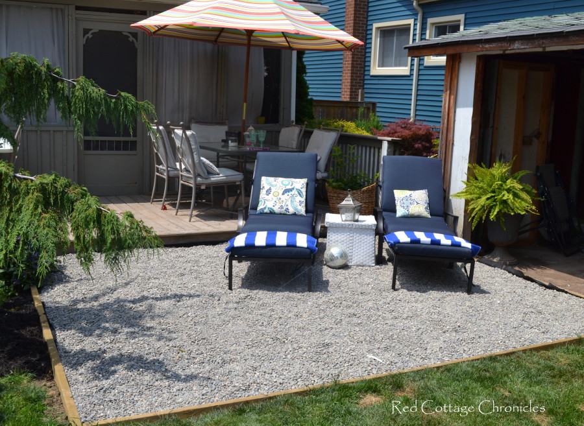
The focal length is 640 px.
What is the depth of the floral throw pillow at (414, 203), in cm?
652.7
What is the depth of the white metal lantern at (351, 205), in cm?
629.7
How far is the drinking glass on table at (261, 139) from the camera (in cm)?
777.3
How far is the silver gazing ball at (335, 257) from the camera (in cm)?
613.7
